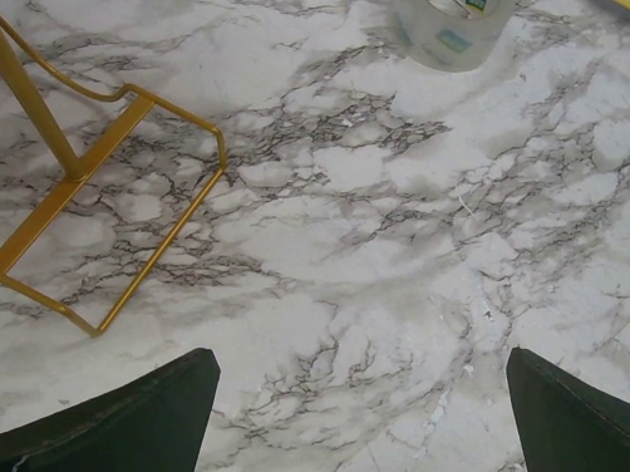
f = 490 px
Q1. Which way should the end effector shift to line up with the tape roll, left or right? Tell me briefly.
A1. Measured against the claw, the tape roll lies right.

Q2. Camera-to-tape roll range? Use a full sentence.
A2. The camera's distance to the tape roll comes out to 41.6 cm.

